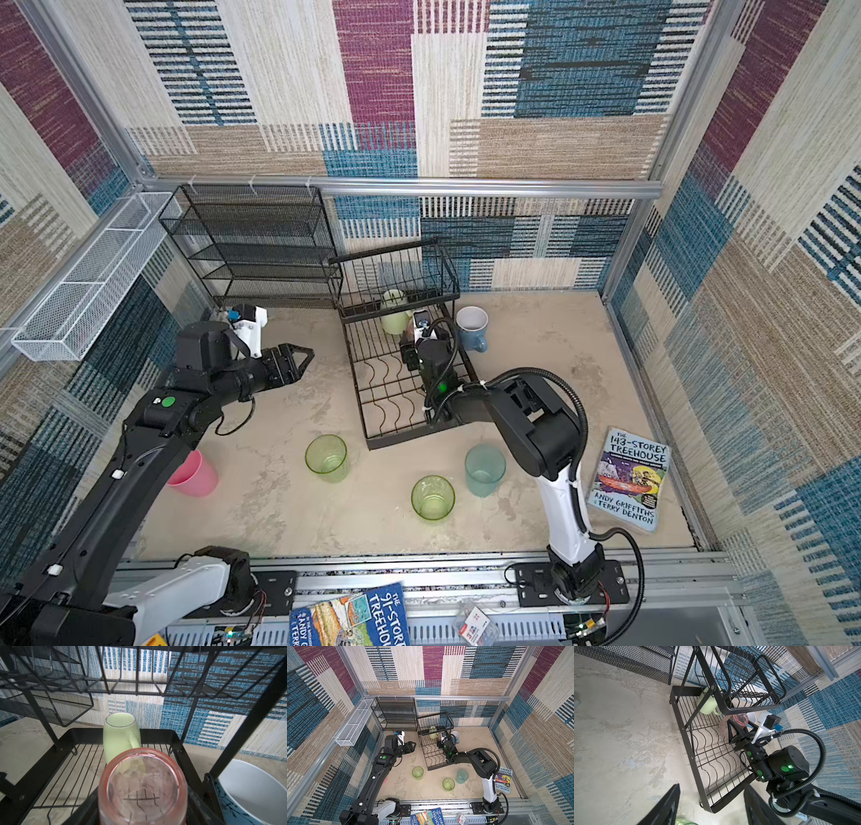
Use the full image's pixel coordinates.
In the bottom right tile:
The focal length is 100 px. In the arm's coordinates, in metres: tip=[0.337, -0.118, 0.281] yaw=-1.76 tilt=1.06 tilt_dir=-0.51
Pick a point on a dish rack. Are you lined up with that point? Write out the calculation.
Dish rack: pixel (685, 732)
Where the gripper would land if it went straight down: (669, 791)
Error right in the picture ~ 0.010 m
Error up in the picture ~ 0.159 m
Picture right, in the arm's axes = (cos(yaw), sin(yaw)) = (cos(-1.76), sin(-1.76)) = (-0.188, -0.982)
Picture up, in the arm's axes = (-sin(yaw), cos(yaw)) = (0.982, -0.188)
Move = error right * picture right + error up * picture up = 0.010 * (-0.188, -0.982) + 0.159 * (0.982, -0.188) = (0.154, -0.040) m
New position = tip + move = (0.337, -0.118) + (0.154, -0.040) = (0.491, -0.158) m
Distance to move = sqrt(0.154**2 + (-0.040)**2) = 0.159 m
Lined up (within 0.02 m)? 0.159 >= 0.02, so no
